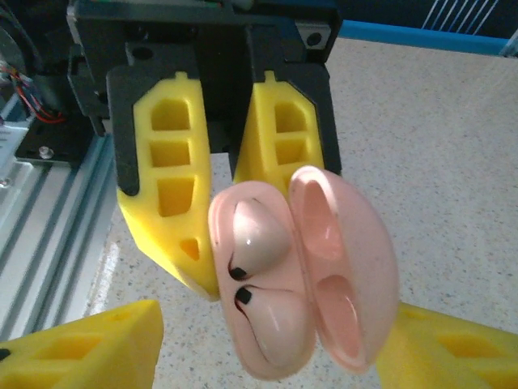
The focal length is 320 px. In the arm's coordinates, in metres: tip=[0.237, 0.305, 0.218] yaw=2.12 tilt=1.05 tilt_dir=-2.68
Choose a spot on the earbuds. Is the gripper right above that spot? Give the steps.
Earbuds: pixel (261, 233)
Going straight down, the gripper lands at: (264, 315)
Gap right in the picture ≈ -0.005 m
Gap up in the picture ≈ 0.011 m
Picture right, in the arm's axes = (cos(yaw), sin(yaw)) = (cos(2.12), sin(2.12)) = (-0.522, 0.853)
Picture up, in the arm's axes = (-sin(yaw), cos(yaw)) = (-0.853, -0.522)
Move = gap right × picture right + gap up × picture up = -0.005 × (-0.522, 0.853) + 0.011 × (-0.853, -0.522) = (-0.007, -0.010) m
Target = tip + move = (0.237, 0.305) + (-0.007, -0.010) = (0.230, 0.295) m
Length of the move = √((-0.007)² + (-0.010)²) = 0.012 m
Lined up (within 0.02 m)? 0.012 < 0.02, so yes
